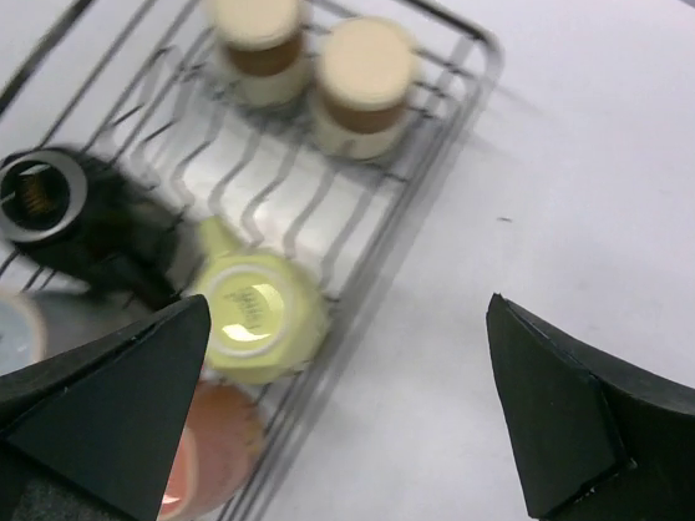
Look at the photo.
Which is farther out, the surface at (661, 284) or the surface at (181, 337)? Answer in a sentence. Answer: Checking the surface at (661, 284) against the surface at (181, 337), the farther from the camera turns out to be the surface at (661, 284).
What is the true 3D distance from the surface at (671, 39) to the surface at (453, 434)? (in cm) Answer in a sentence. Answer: Measured point to point, the surface at (671, 39) and the surface at (453, 434) are 40.7cm apart.
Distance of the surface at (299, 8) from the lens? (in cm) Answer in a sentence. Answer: The surface at (299, 8) appears at a camera distance of 31.6cm.
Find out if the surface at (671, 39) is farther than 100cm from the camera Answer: no
